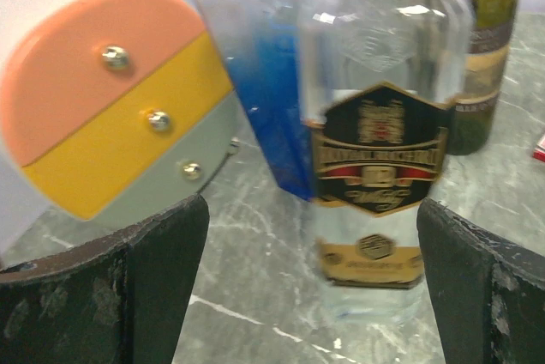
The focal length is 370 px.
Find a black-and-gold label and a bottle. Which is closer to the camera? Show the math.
Black-and-gold label: at (379, 142), depth ≈ 16.4 cm
Bottle: at (386, 20), depth ≈ 14.3 cm
Compare the depths: 14.3 < 16.4
Answer: bottle
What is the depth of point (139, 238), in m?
0.096
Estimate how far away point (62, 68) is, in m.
0.296
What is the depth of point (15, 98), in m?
0.278
